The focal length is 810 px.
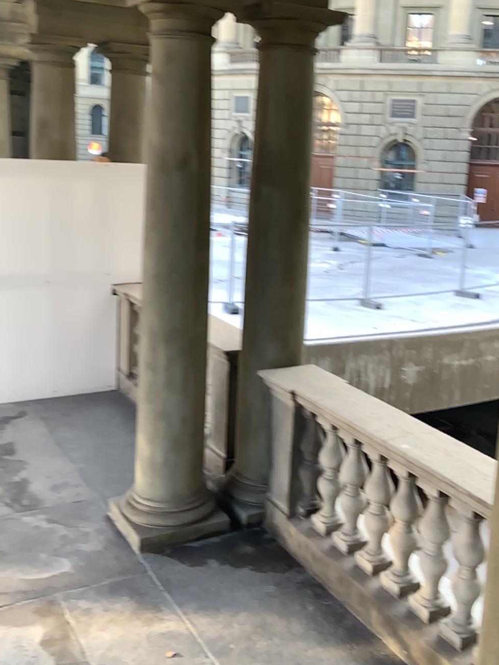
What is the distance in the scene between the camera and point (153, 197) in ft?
14.8

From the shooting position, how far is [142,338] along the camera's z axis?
15.5 feet

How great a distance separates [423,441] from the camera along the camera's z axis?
12.6ft

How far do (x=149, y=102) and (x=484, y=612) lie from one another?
10.5ft

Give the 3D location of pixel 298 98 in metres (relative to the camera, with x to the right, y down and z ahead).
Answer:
(0.28, -1.38, 4.68)

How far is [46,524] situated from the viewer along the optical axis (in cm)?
497

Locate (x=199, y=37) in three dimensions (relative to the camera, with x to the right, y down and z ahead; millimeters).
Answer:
(-276, -1606, 4335)

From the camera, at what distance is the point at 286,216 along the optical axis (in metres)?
4.84

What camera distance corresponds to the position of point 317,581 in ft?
14.6

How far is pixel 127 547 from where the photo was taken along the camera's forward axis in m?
4.75

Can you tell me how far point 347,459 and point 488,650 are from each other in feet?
6.82

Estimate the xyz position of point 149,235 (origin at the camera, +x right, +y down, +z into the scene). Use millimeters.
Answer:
(-561, -546, 4568)

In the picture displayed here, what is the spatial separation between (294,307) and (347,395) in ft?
2.55

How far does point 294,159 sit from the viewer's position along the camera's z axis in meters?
4.76

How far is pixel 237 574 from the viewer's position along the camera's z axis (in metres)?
4.54
